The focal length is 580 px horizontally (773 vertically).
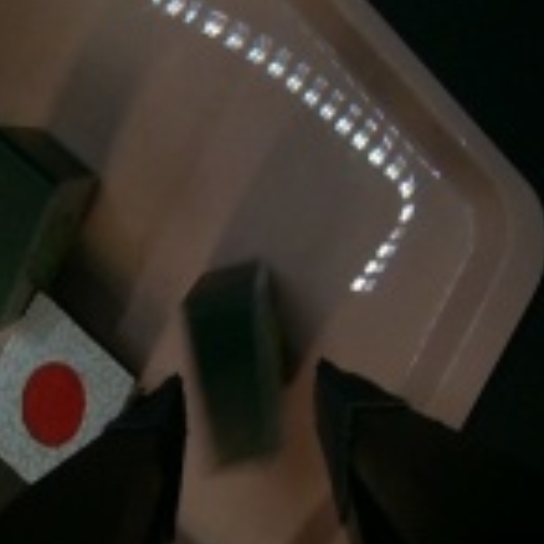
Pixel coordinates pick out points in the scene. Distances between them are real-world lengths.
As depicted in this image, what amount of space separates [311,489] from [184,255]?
2.83 inches

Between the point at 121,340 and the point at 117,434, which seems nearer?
the point at 117,434

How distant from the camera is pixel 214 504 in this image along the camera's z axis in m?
0.193

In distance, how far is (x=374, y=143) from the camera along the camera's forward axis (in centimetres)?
18.4

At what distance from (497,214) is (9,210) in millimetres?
138

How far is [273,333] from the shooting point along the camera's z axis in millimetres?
176

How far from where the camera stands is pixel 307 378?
190 mm

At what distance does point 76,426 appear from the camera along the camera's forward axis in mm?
165

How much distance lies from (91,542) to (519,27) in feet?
0.545

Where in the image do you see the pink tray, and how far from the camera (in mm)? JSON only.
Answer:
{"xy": [370, 80], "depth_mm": 180}

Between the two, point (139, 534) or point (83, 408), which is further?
point (83, 408)

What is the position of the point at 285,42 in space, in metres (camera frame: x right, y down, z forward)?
(0.003, -0.051, 0.181)

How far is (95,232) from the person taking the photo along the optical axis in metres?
0.183

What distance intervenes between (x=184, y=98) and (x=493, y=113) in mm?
94

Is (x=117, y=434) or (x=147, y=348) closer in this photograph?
(x=117, y=434)

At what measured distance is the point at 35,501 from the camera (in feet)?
0.278

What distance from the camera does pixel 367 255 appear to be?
0.187 m

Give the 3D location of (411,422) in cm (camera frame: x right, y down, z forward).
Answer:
(2.6, 2.1, 10.9)
